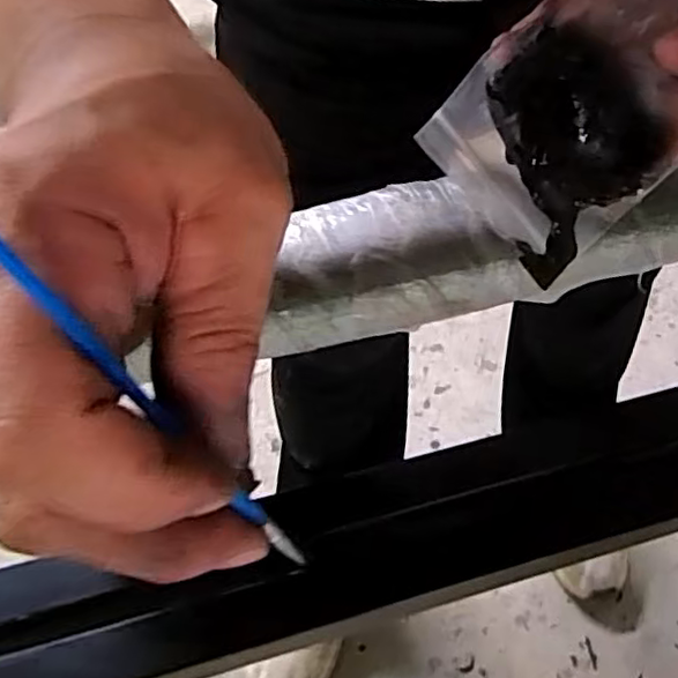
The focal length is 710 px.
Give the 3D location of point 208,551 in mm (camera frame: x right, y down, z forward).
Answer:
(-27, 46, 177)

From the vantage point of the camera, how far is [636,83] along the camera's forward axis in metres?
0.20

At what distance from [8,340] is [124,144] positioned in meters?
0.05

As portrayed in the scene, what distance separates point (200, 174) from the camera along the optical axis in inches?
6.63

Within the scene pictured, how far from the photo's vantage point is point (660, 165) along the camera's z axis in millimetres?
190

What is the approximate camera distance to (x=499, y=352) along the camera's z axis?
1146 mm

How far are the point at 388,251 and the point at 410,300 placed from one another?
0.079 feet

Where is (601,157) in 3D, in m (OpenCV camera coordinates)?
(0.080, -0.056, 0.200)

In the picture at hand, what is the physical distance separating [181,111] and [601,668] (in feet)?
3.05

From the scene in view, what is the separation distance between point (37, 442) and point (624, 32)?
0.20 meters

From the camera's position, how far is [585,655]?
2.963ft

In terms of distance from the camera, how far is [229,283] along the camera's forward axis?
174mm

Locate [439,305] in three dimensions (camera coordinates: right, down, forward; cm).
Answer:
(4.7, -1.7, 31.5)

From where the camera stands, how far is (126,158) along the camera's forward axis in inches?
6.20

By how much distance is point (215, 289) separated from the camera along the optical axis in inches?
6.80

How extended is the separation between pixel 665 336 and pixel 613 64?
1043 mm

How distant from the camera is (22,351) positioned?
13.6 cm
